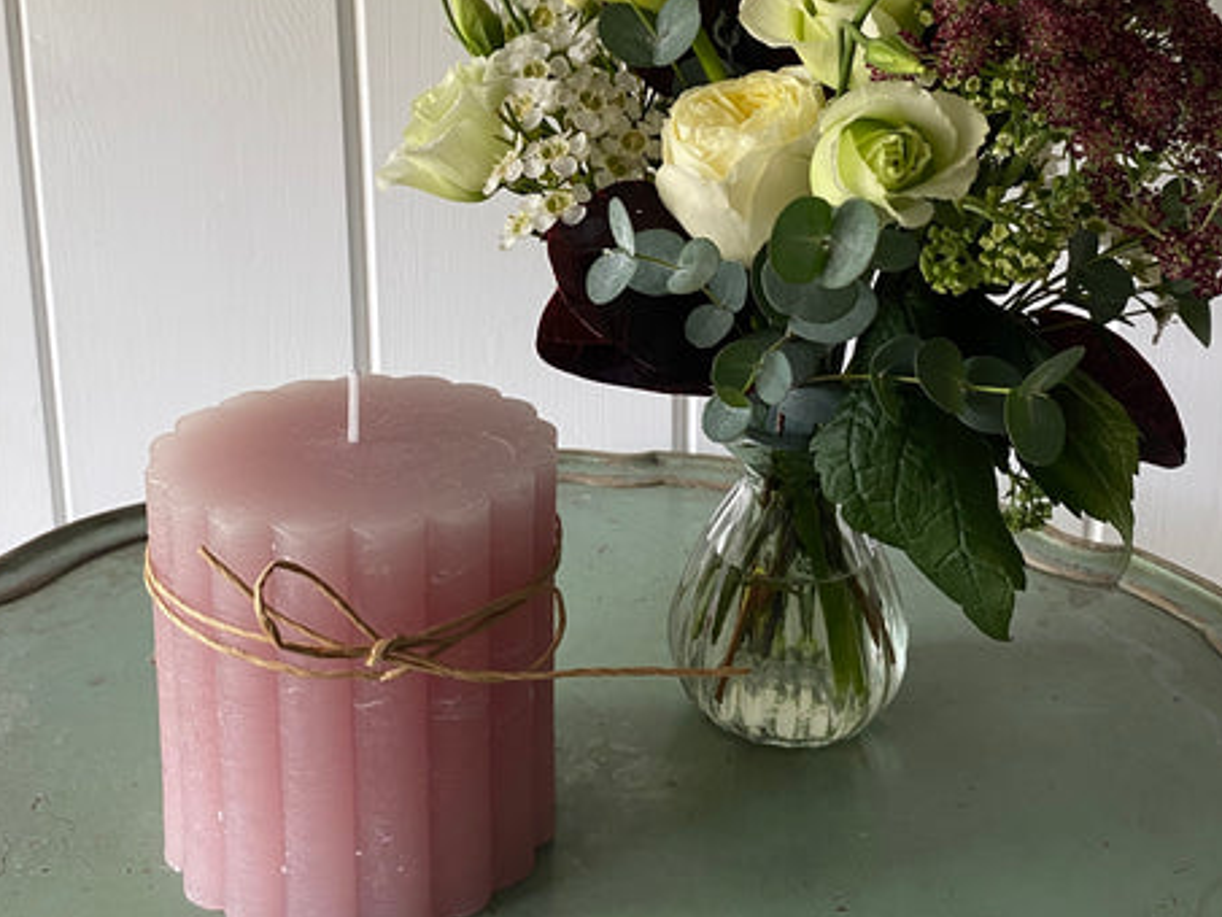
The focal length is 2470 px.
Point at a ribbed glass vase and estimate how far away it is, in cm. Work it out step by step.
Position in the image: (786, 613)
Endpoints: (759, 446), (810, 748)
Size in the image = sqrt((810 - 759)^2 + (748 - 446)^2) = 306 px
Physical size: about 8.9 cm
Depth = focal length * physical size / size in the image = 2470 * 8.9 / 306 = 71.8 cm
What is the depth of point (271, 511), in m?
0.63
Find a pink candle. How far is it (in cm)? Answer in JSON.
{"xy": [325, 707], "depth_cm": 63.4}
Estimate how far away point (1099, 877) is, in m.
0.67
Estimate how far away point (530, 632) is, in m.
0.66
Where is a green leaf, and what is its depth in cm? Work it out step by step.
Position in the image: (926, 500)
Endpoints: (845, 405), (1012, 613)
Size in the image = sqrt((1012 - 845)^2 + (613 - 405)^2) = 267 px
Physical size: about 6.8 cm
Depth = focal length * physical size / size in the image = 2470 * 6.8 / 267 = 62.9 cm
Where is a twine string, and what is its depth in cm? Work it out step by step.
Position in the image: (373, 640)
Endpoints: (157, 608), (745, 672)
Size in the image = sqrt((745 - 157)^2 + (672 - 608)^2) = 591 px
Physical size: about 15.0 cm
Depth = focal length * physical size / size in the image = 2470 * 15.0 / 591 = 62.7 cm
